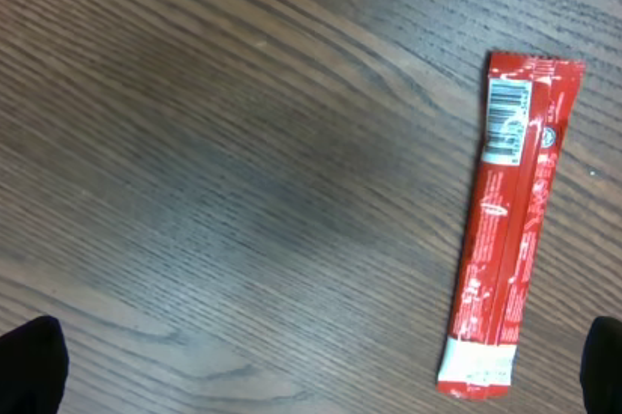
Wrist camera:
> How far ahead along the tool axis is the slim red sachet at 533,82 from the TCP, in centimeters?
Close to 11.3 centimeters.
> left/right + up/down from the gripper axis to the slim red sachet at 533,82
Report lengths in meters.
It's 0.084 meters right and 0.021 meters up.
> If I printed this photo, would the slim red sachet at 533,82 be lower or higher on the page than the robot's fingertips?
The slim red sachet at 533,82 is higher in the photo.
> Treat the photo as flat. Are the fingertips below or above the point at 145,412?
In the photo, the fingertips are above the point at 145,412.
